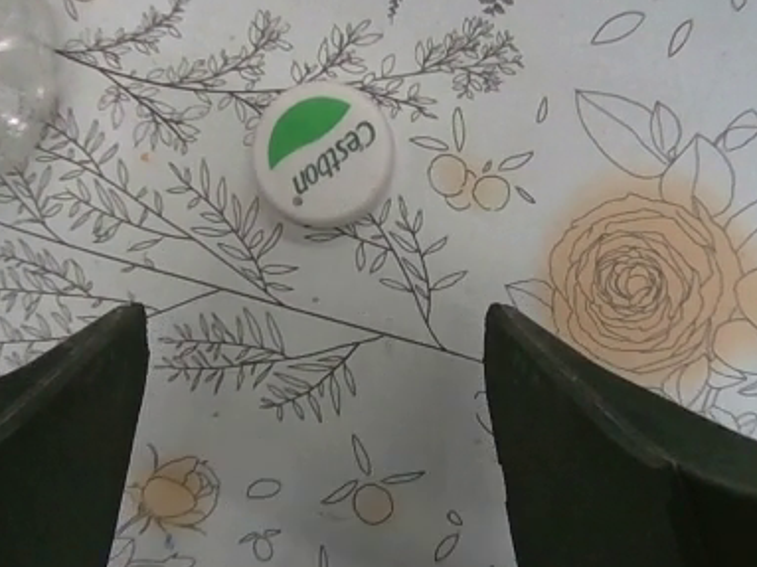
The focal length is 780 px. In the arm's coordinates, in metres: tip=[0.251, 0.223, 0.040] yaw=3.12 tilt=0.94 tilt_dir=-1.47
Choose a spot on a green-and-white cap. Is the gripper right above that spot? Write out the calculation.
Green-and-white cap: at (323, 139)
Where the gripper would land: (337, 316)
Error right in the image ≈ -0.001 m
Error up in the image ≈ 0.039 m
Image right, in the arm's axes = (cos(yaw), sin(yaw)) = (cos(3.12), sin(3.12)) = (-1.000, 0.022)
Image up, in the arm's axes = (-sin(yaw), cos(yaw)) = (-0.022, -1.000)
Move = error right × image right + error up × image up = -0.001 × (-1.000, 0.022) + 0.039 × (-0.022, -1.000) = (0.000, -0.039) m
Goal = tip + move = (0.251, 0.223) + (0.000, -0.039) = (0.251, 0.184) m
Length of the move = √(0.000² + (-0.039)²) = 0.039 m
Lined up (within 0.02 m)? 0.039 ≥ 0.02, so no
